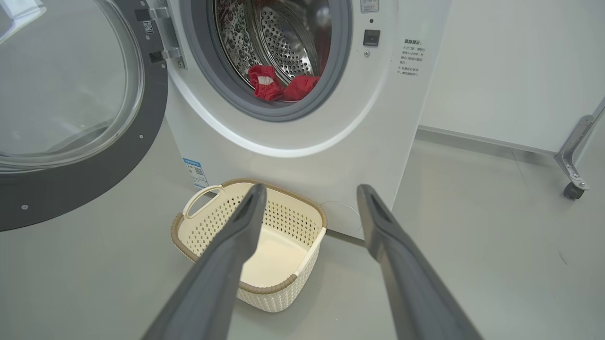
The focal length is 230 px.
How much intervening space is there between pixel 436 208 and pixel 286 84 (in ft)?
1.863

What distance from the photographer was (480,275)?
1.733ft

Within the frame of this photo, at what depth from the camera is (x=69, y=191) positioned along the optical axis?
34.3cm

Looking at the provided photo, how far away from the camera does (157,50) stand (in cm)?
43.4

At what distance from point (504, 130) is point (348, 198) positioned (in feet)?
2.491

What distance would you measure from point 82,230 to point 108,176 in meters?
0.389

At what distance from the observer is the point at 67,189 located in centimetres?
34.0

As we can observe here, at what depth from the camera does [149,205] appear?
709mm

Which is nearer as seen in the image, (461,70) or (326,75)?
(326,75)

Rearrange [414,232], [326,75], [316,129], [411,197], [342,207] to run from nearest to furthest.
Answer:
[326,75] < [316,129] < [342,207] < [414,232] < [411,197]

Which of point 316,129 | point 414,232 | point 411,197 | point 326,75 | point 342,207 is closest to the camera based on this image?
point 326,75

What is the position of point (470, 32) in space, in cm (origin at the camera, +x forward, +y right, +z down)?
(71.3, 54.1, -49.6)

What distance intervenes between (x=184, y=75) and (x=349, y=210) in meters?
0.471

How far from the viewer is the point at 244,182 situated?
0.572m

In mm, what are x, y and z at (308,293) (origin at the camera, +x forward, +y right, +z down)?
(506, 16, 234)

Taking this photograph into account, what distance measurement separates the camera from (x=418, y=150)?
0.975m

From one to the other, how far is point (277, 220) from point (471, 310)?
1.548ft

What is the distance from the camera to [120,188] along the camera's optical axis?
765 mm

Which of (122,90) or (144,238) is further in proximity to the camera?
(144,238)

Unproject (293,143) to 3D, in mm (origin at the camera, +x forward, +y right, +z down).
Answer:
(493, -16, -94)

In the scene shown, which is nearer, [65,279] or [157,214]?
[65,279]

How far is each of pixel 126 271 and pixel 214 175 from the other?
0.309 m

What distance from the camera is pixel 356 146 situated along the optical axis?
42.2 cm
